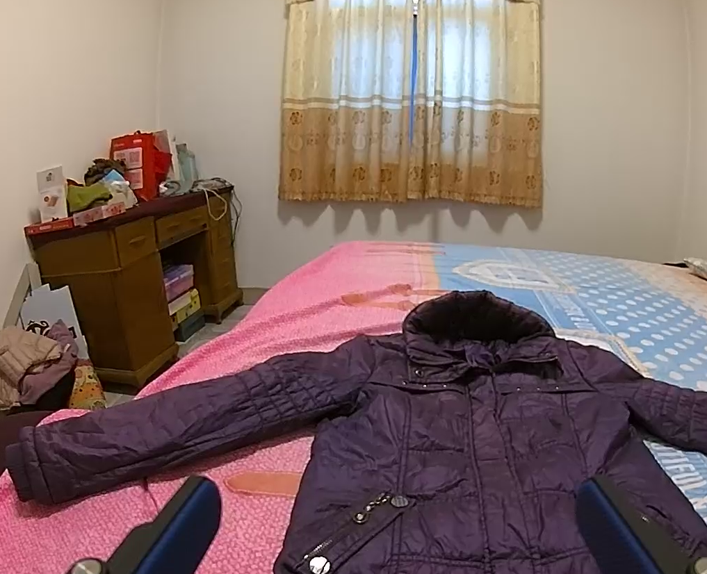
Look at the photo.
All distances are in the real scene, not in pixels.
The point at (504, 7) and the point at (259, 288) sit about 195 centimeters from each other.
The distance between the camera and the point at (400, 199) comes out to 200 centimeters.
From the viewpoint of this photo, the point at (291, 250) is 218 centimeters away.
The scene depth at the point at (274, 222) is 215 centimeters.
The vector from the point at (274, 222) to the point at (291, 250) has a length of 17 centimeters.
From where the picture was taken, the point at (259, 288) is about 226 centimeters away.
